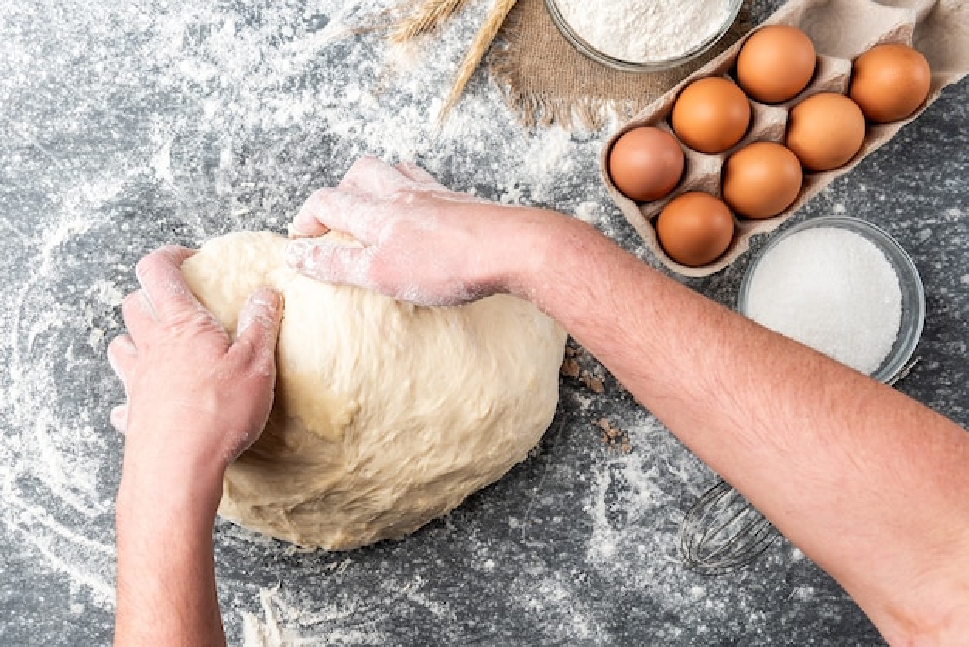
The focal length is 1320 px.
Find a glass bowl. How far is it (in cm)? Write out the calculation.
Position in the image: (901, 273)
Edge pixels: (782, 232), (923, 325)
Size in the image = sqrt((923 - 782)**2 + (325 - 232)**2) = 169 px
Physical size ~ 10.3 cm
Depth = focal length * physical size / size in the image = 1320 * 10.3 / 169 = 80.4 cm
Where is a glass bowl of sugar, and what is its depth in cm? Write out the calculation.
Position in the image: (839, 293)
Edge pixels: (757, 256), (921, 332)
Size in the image = sqrt((921 - 757)**2 + (332 - 256)**2) = 181 px
Physical size ~ 11.0 cm
Depth = focal length * physical size / size in the image = 1320 * 11.0 / 181 = 80.2 cm
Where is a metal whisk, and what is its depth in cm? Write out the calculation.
Position in the image: (729, 525)
Edge pixels: (686, 565), (915, 361)
Size in the image = sqrt((915 - 686)**2 + (565 - 361)**2) = 307 px
Physical size ~ 19.1 cm
Depth = focal length * physical size / size in the image = 1320 * 19.1 / 307 = 82.1 cm
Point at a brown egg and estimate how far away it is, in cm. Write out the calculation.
Position in the image: (825, 130)
Edge pixels: (794, 154), (858, 107)
Size in the image = sqrt((858 - 794)**2 + (154 - 107)**2) = 79 px
Physical size ~ 4.5 cm
Depth = focal length * physical size / size in the image = 1320 * 4.5 / 79 = 75.2 cm
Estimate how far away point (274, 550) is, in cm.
81.1
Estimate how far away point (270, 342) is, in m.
0.708
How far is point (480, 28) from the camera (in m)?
0.822
